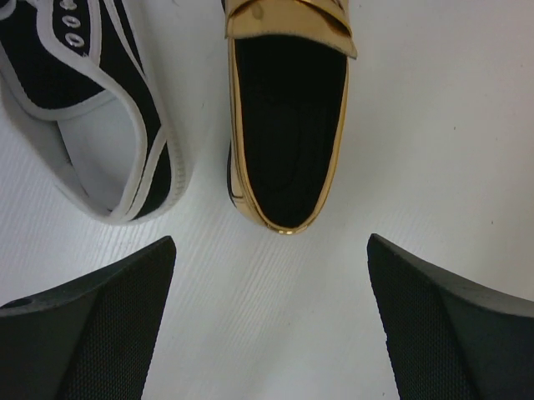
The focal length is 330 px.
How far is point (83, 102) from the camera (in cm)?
21.5
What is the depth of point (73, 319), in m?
0.074
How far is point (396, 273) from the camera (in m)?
0.111
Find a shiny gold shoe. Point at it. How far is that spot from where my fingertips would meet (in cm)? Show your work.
Where the fingertips would meet: at (268, 242), depth ≈ 14.9 cm
Shiny gold shoe: at (289, 46), depth ≈ 19.8 cm
Forward = object depth - fingertip depth = 19.8 - 14.9 = 4.9 cm
Right of the fingertips ≈ 1.3 cm
Down from the fingertips ≈ -11.3 cm
Distance = sqrt(forward^2 + right^2 + down^2) = sqrt(4.9^2 + 1.3^2 + (-11.3)^2) = 12.4 cm
